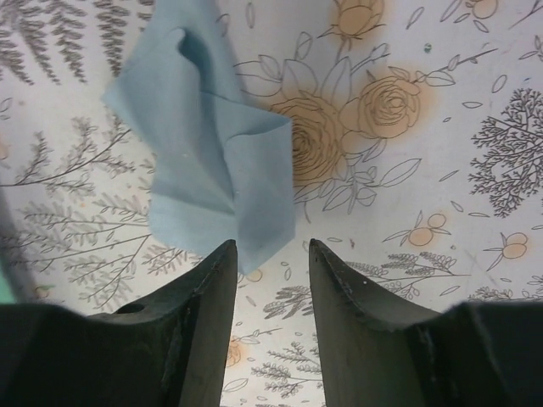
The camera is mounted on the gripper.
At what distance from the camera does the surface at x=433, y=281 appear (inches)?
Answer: 7.0 in
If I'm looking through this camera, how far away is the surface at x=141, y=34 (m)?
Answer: 0.138 m
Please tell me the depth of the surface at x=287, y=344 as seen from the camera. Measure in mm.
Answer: 203 mm
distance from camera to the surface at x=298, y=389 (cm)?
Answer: 21.8 cm
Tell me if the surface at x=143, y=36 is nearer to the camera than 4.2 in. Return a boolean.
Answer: False
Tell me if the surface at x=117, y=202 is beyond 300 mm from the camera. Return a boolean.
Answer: False
